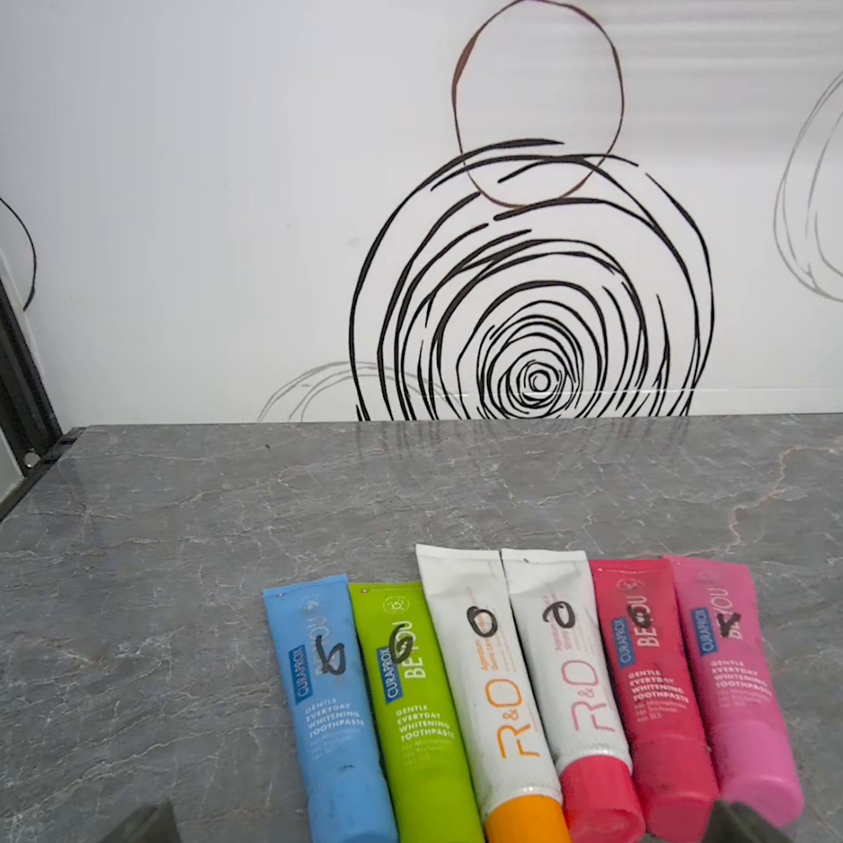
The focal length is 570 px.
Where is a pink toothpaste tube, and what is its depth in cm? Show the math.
Location: (743, 722)
Opposite edges: (698, 697), (771, 680)
Span in pixels = sqrt((771 - 698)**2 + (697 - 680)**2) = 75 px
Actual span ~ 3.0 cm
Depth = focal length * actual span / span in pixels = 570 * 3.0 / 75 = 22.8 cm
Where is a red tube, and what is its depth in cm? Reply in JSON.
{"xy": [637, 606], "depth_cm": 27.9}
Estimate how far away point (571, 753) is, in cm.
20.5
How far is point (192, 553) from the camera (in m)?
0.341
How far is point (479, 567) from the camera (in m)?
0.311
